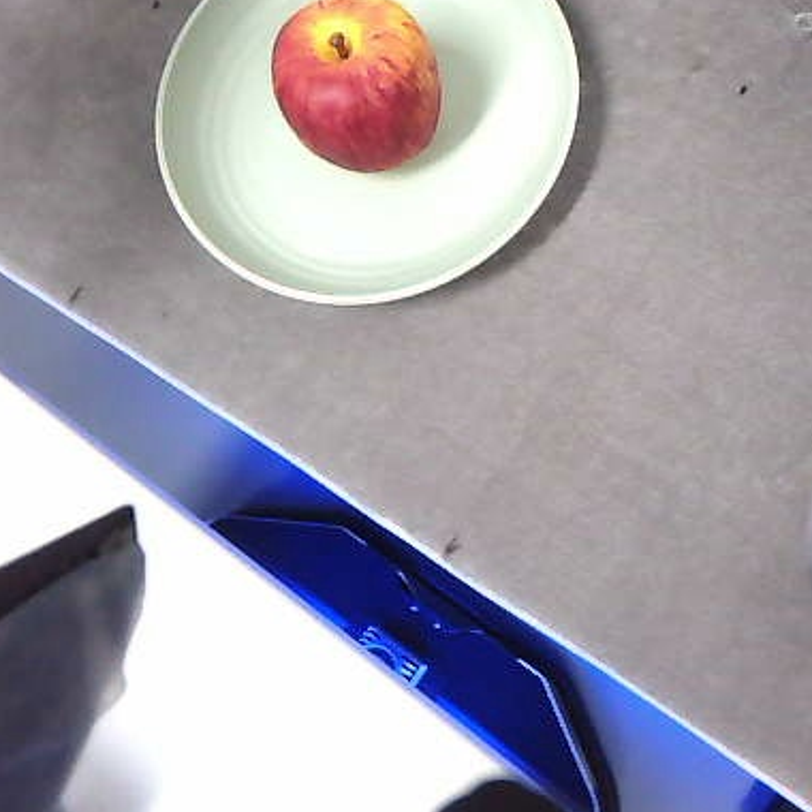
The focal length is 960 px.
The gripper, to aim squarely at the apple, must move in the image up.
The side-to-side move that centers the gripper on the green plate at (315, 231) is 3 inches left.
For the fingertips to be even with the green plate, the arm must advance 13 inches.
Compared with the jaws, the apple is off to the left.
